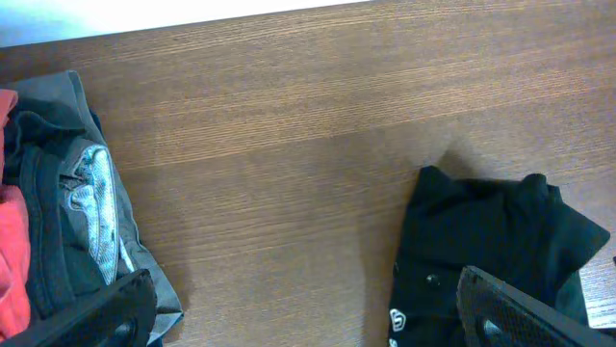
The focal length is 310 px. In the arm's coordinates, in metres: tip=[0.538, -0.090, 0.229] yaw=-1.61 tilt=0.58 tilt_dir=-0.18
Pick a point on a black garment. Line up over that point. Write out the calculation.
Black garment: at (501, 226)
Where the gripper would land: (286, 231)
Offset right in the picture ~ 0.226 m
Offset up in the picture ~ 0.008 m
Picture right, in the arm's axes = (cos(yaw), sin(yaw)) = (cos(-1.61), sin(-1.61)) = (-0.039, -0.999)
Picture up, in the arm's axes = (-sin(yaw), cos(yaw)) = (0.999, -0.039)
Move = offset right * picture right + offset up * picture up = 0.226 * (-0.039, -0.999) + 0.008 * (0.999, -0.039) = (-0.001, -0.226) m
New position = tip + move = (0.538, -0.090) + (-0.001, -0.226) = (0.537, -0.316) m
Distance to move = sqrt((-0.001)**2 + (-0.226)**2) = 0.226 m
Lined up before the move (within 0.02 m)? 0.226 >= 0.02, so no
